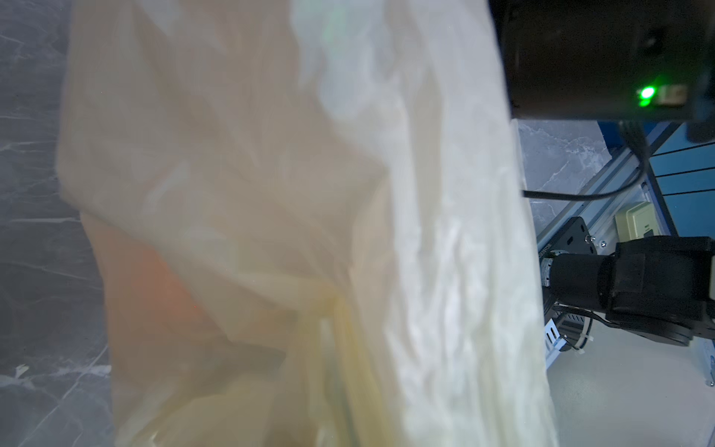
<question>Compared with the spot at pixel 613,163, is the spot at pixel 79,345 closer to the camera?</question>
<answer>Yes</answer>
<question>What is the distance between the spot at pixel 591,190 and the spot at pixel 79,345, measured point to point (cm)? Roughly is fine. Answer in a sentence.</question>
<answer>The Euclidean distance from the spot at pixel 591,190 to the spot at pixel 79,345 measures 63 centimetres.</answer>
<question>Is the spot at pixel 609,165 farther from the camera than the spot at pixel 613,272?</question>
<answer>Yes</answer>
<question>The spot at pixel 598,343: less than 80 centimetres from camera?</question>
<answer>Yes</answer>
